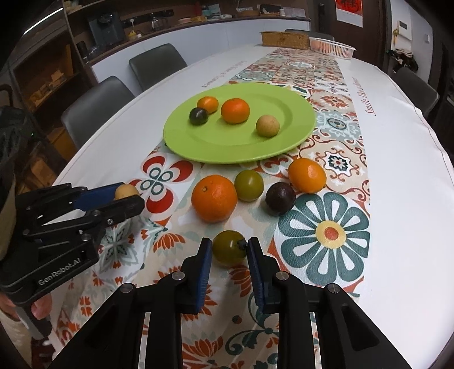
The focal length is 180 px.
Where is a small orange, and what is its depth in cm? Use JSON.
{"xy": [213, 199], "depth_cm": 13.6}
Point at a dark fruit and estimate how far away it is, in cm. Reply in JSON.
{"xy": [281, 196], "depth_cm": 13.8}
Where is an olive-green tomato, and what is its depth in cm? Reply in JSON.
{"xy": [248, 181], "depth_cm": 15.0}
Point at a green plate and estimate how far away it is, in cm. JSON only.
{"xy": [216, 141], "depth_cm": 21.4}
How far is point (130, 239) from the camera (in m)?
0.160
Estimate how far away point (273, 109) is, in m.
0.241
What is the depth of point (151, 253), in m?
0.147
